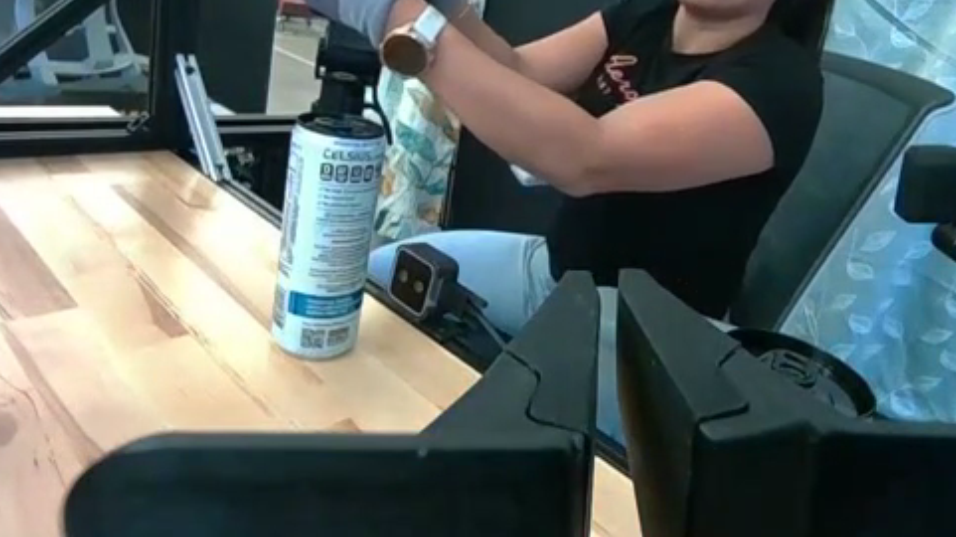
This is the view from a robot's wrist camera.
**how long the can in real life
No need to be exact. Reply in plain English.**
Judging from the image, the can is about 6 inches long.

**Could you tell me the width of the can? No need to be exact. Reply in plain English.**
The true width of the can is 2 inches.

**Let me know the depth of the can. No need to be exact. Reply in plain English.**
The can sits 15 inches from the camera.

